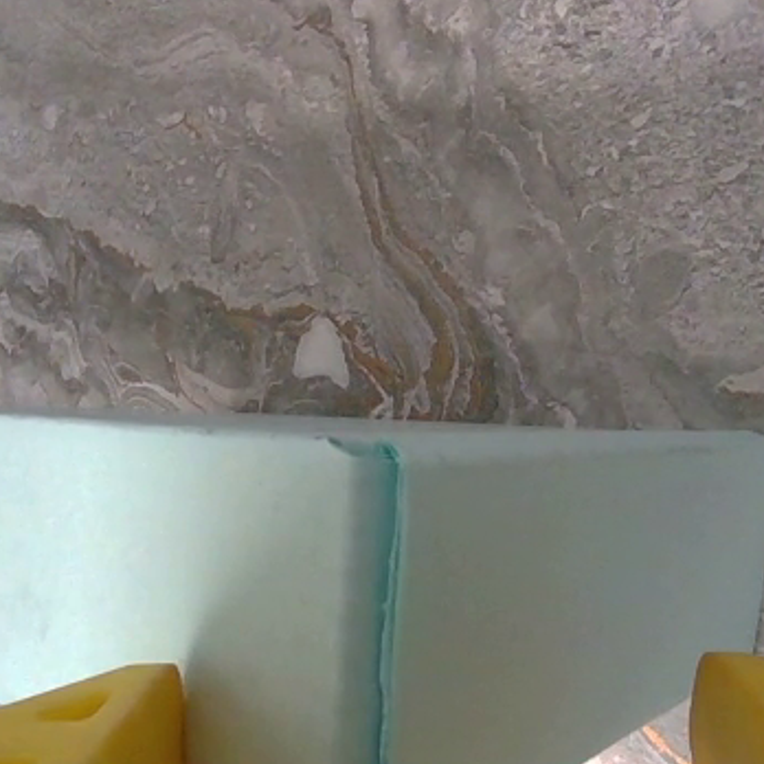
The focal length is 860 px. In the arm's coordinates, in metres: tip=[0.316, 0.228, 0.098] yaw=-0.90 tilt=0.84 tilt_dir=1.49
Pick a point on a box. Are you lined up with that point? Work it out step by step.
Box: at (279, 596)
Going straight down, the gripper lands at: (445, 701)
Error right in the picture ≈ -0.006 m
Error up in the picture ≈ 0.013 m
Picture right, in the arm's axes = (cos(yaw), sin(yaw)) = (cos(-0.90), sin(-0.90)) = (0.622, -0.783)
Picture up, in the arm's axes = (-sin(yaw), cos(yaw)) = (0.783, 0.622)
Move = error right × picture right + error up × picture up = -0.006 × (0.622, -0.783) + 0.013 × (0.783, 0.622) = (0.006, 0.013) m
Goal = tip + move = (0.316, 0.228) + (0.006, 0.013) = (0.322, 0.241) m
Length of the move = √(0.006² + 0.013²) = 0.014 m
Lined up (within 0.02 m)? 0.014 < 0.02, so yes
